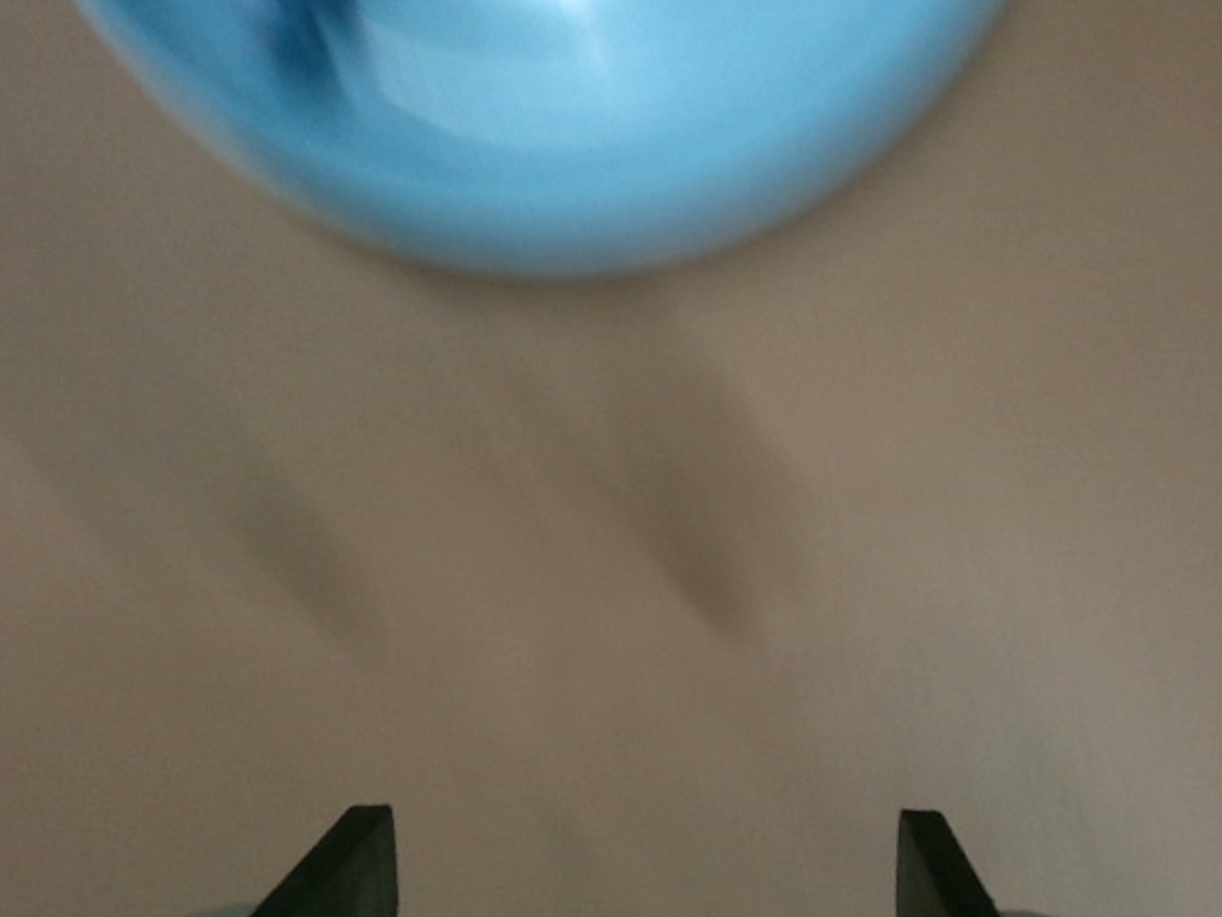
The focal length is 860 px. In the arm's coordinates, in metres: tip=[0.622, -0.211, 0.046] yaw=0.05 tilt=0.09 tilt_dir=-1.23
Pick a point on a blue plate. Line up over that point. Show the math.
Blue plate: at (547, 136)
Where the gripper would land: (653, 743)
Gap right in the picture ~ -0.018 m
Gap up in the picture ~ 0.142 m
Picture right, in the arm's axes = (cos(yaw), sin(yaw)) = (cos(0.05), sin(0.05)) = (0.999, 0.050)
Picture up, in the arm's axes = (-sin(yaw), cos(yaw)) = (-0.050, 0.999)
Move = gap right * picture right + gap up * picture up = -0.018 * (0.999, 0.050) + 0.142 * (-0.050, 0.999) = (-0.025, 0.141) m
New position = tip + move = (0.622, -0.211) + (-0.025, 0.141) = (0.597, -0.070) m
Length of the move = sqrt((-0.025)**2 + 0.141**2) = 0.143 m
Lined up to begin with (within 0.02 m)? 0.143 >= 0.02, so no
